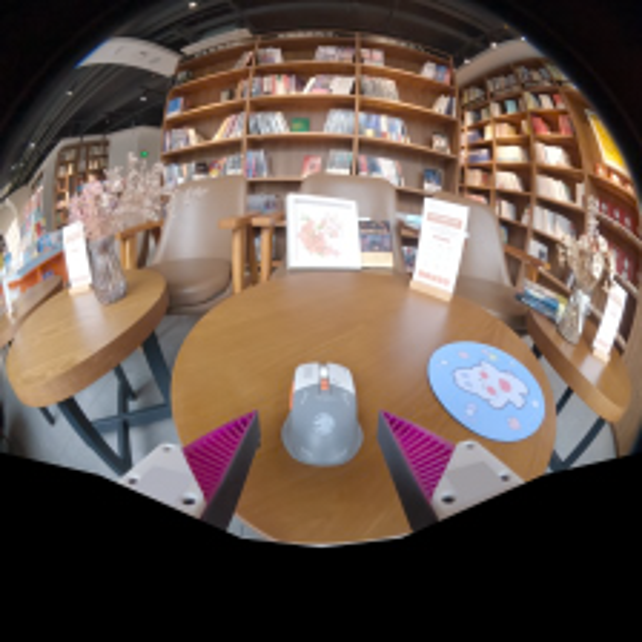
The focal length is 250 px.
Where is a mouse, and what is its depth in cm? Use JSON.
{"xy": [322, 425], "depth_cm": 18.5}
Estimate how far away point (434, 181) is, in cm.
172.4
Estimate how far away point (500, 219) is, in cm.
236.1
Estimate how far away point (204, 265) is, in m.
0.958
